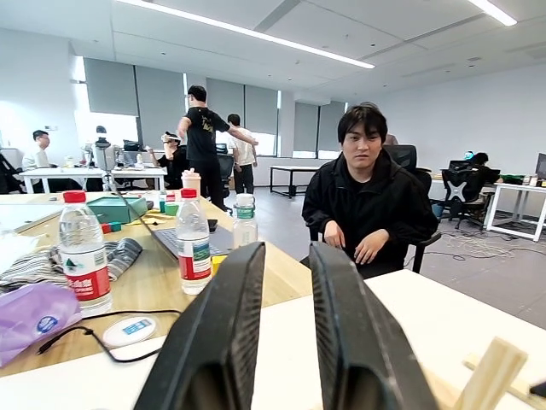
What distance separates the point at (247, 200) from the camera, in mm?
609 millimetres

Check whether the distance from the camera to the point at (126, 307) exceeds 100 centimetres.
No

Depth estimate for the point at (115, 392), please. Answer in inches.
12.1 inches

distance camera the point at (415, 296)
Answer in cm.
54.0 centimetres

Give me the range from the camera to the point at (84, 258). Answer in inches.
17.6 inches

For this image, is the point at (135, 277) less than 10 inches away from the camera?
No

